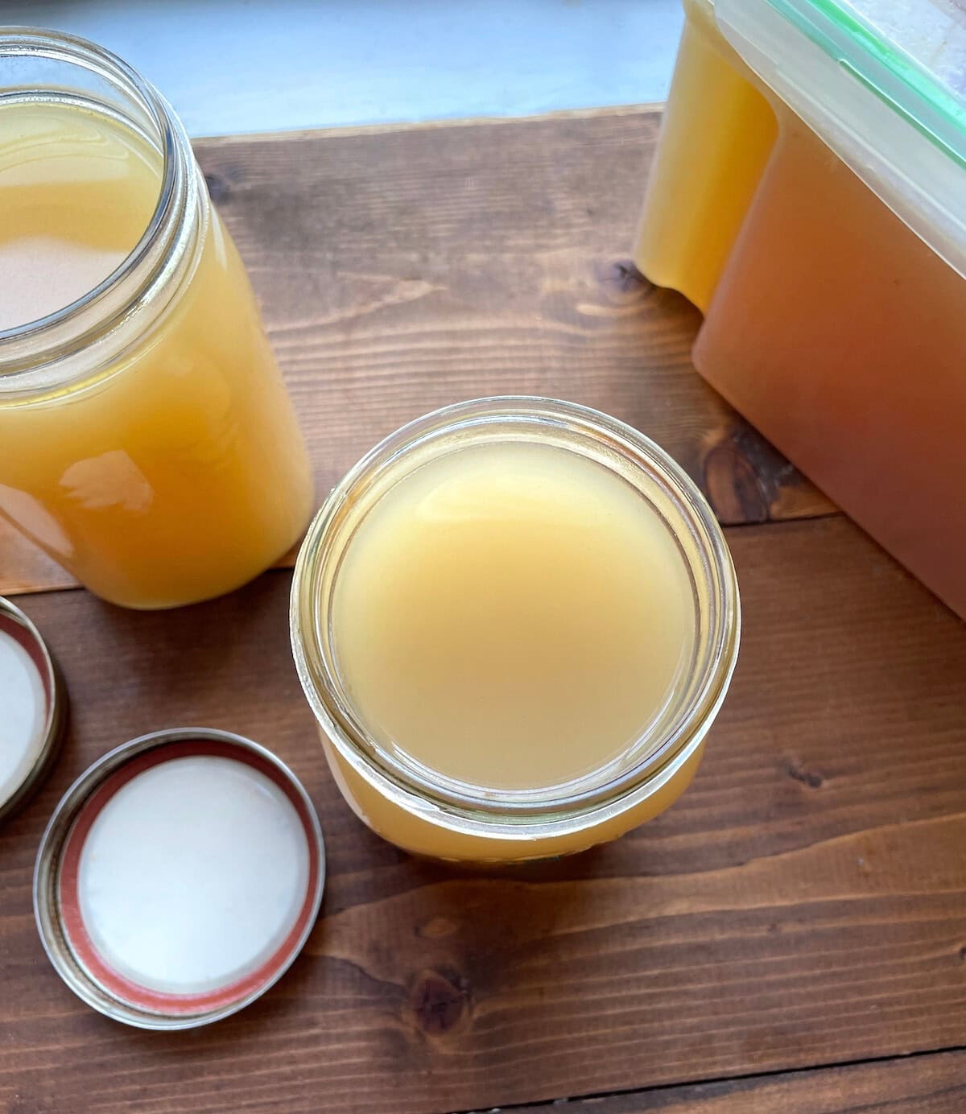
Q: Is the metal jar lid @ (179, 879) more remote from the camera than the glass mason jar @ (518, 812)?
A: yes
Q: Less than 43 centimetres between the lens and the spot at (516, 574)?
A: yes
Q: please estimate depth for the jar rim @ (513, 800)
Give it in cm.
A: 31.7 centimetres or so.
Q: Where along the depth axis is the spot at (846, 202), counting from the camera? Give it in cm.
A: The spot at (846, 202) sits about 35.9 centimetres away.
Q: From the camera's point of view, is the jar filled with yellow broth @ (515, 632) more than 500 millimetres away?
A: no
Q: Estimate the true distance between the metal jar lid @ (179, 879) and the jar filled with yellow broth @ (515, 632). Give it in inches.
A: approx 4.6 inches
